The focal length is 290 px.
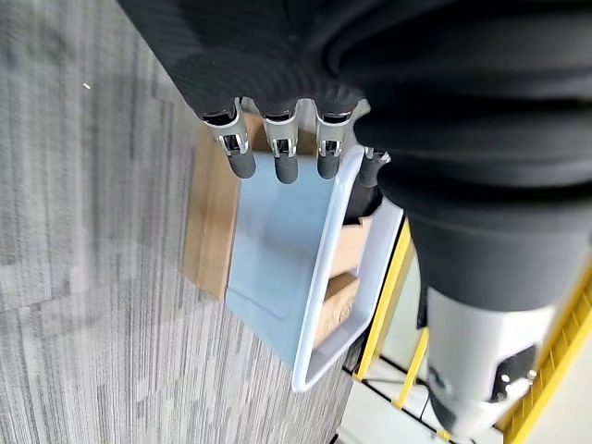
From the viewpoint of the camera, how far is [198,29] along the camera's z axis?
6.5 centimetres

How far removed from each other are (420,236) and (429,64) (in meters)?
0.034

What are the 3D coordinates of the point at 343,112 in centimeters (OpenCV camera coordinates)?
(1.7, -5.2, 11.8)

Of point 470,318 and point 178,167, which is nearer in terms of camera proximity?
point 470,318

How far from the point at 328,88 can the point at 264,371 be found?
148.4 cm

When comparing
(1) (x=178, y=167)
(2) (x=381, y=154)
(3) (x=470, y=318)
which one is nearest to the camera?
(3) (x=470, y=318)

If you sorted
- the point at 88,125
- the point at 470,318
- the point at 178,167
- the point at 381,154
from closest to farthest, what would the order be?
1. the point at 470,318
2. the point at 381,154
3. the point at 88,125
4. the point at 178,167

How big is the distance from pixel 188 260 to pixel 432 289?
2.470 ft

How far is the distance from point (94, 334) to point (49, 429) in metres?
0.253

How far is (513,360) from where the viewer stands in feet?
0.210

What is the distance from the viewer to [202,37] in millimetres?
67

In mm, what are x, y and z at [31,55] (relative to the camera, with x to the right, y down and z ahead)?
(-389, -263, 410)

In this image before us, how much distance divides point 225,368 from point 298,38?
1229 mm

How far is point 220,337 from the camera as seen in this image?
1.017 metres

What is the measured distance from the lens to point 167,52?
7.2cm

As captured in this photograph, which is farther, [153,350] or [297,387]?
[153,350]

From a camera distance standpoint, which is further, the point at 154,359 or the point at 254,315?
the point at 154,359

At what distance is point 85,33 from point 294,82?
570mm

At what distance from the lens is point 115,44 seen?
0.483m

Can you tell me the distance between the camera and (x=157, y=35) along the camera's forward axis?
68 mm

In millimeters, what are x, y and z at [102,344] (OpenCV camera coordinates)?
(-470, 249, 682)

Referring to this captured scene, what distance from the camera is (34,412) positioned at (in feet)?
2.027

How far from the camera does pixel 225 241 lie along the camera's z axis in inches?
25.44
